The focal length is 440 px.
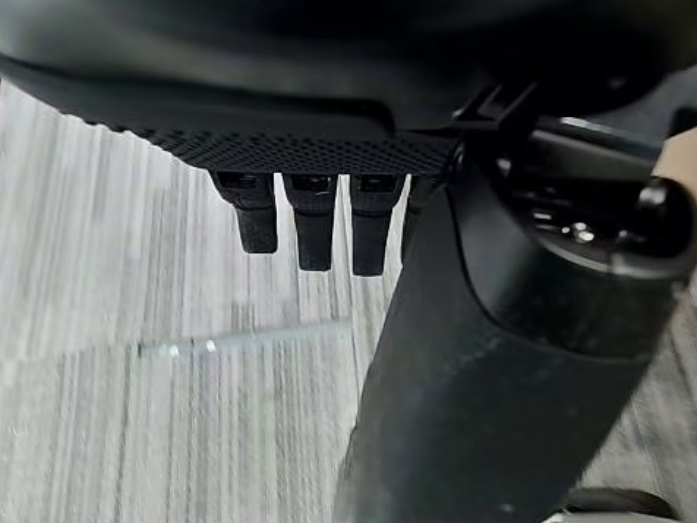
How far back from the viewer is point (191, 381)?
517 mm

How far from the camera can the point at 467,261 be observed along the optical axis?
6.2 centimetres

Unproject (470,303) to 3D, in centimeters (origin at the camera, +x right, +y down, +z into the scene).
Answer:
(1.7, 0.6, 6.2)

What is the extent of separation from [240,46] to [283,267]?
0.508 meters

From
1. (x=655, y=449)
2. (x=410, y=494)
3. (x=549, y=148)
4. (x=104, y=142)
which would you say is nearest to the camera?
(x=549, y=148)

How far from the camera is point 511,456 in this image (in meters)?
0.069

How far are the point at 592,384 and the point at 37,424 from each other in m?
0.626

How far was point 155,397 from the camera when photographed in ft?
1.691

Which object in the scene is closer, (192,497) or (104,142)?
(192,497)

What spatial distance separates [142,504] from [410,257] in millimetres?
528

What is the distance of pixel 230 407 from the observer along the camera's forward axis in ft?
1.644

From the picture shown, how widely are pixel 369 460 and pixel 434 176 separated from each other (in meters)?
0.055

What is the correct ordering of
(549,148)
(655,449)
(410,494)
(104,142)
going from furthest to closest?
1. (104,142)
2. (655,449)
3. (410,494)
4. (549,148)

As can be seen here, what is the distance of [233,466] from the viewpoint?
48.0cm

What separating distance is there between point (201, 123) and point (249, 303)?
0.490 meters

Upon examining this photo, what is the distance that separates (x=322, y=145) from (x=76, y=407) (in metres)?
0.574

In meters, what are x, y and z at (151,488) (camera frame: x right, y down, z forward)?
(-0.210, 0.241, 0.483)

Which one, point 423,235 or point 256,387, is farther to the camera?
point 256,387

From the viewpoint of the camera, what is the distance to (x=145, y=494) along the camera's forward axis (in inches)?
18.97

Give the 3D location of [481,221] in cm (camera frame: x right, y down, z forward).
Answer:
(1.8, -0.5, 6.0)

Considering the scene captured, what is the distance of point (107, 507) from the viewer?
1.578ft

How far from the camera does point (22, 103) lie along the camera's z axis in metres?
0.718
